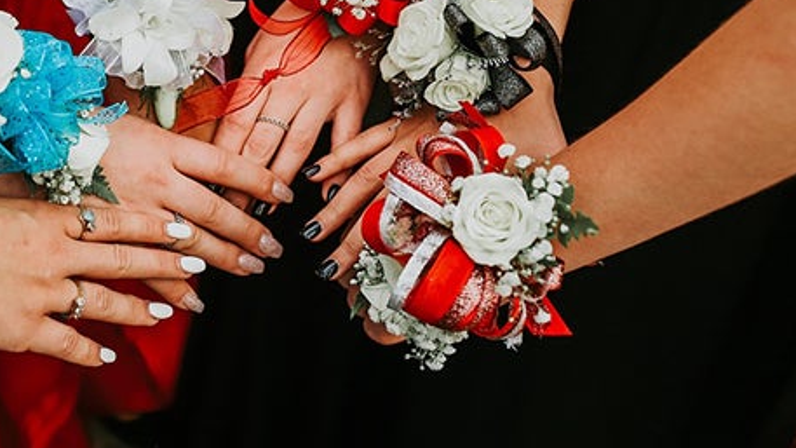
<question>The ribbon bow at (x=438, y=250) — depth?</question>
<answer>76.5 centimeters</answer>
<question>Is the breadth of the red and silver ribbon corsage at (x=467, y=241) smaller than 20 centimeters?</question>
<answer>yep</answer>
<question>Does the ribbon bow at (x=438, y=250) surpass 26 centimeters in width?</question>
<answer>nope</answer>
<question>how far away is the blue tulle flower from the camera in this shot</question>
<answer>79.0 centimeters</answer>
